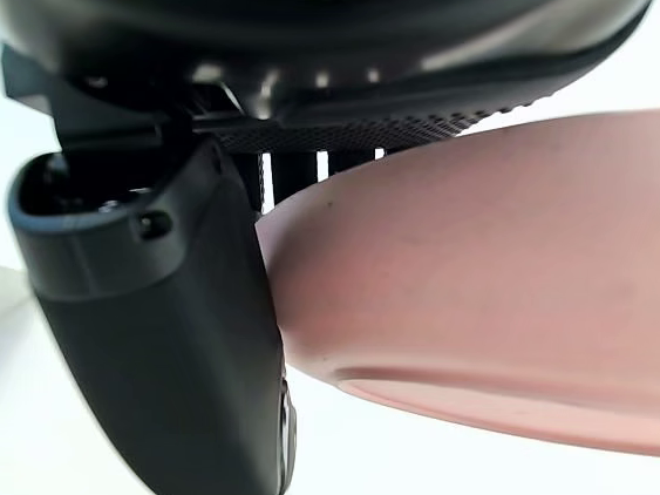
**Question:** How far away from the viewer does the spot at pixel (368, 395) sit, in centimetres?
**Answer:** around 11.9 cm

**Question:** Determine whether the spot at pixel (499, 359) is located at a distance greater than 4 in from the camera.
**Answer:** no

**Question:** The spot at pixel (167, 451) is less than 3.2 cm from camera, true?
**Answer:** no

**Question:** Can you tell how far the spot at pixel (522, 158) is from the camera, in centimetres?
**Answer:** around 6.0 cm

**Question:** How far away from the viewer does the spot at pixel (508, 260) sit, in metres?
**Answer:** around 0.060 m

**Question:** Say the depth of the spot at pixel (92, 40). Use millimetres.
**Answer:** around 47 mm

